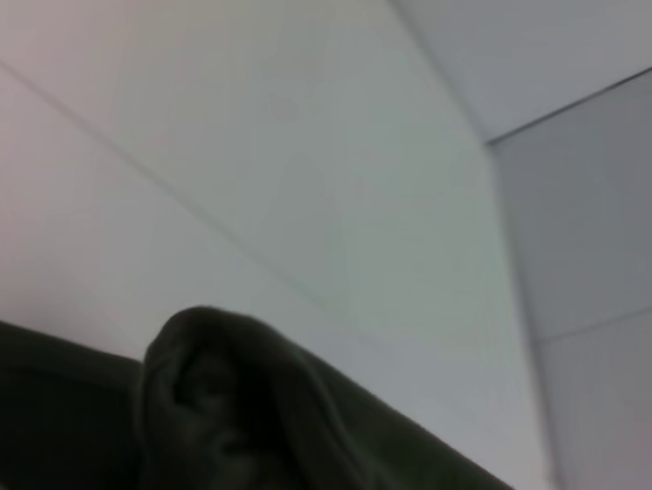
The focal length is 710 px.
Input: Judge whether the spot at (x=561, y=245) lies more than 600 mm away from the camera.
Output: yes
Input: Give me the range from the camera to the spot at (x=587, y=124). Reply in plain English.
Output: Roughly 1178 mm from the viewpoint.
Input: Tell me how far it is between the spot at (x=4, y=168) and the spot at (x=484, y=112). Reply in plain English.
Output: I get 995 mm.
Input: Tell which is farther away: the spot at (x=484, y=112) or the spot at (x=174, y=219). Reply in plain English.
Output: That would be the spot at (x=484, y=112).
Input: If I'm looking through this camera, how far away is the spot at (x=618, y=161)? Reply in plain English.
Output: Maybe 1115 mm.
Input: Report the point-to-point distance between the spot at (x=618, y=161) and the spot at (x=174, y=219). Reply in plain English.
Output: Roughly 888 mm.
